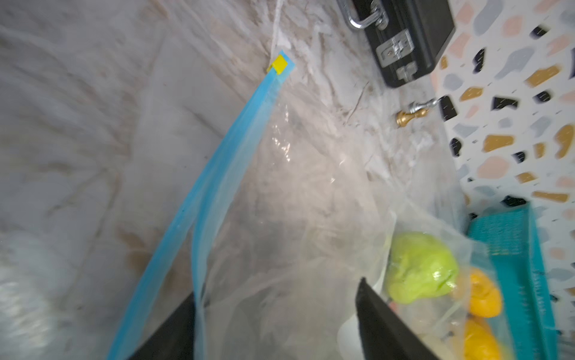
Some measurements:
Suppose a robot labels objects in order along a horizontal pass, and the small yellow slider @ x=279, y=64 gets a later label than the green pear @ x=420, y=270. Did it start at the left or right? right
Looking from the camera, should the label 'the green pear @ x=420, y=270 is on the right of the small yellow slider @ x=279, y=64' be rejected? no
